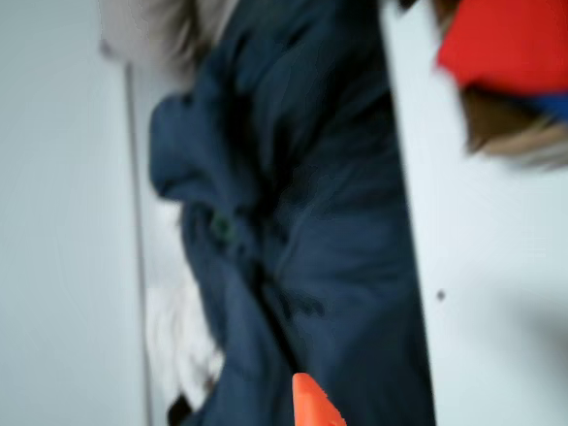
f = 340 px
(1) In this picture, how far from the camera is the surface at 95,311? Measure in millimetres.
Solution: 1071 mm
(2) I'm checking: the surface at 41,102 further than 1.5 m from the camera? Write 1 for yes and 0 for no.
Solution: 0
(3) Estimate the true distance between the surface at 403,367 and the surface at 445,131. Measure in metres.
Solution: 0.29 m
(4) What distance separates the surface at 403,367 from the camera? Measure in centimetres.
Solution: 42 cm
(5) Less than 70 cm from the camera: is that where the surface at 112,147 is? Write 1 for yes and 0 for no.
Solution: 0
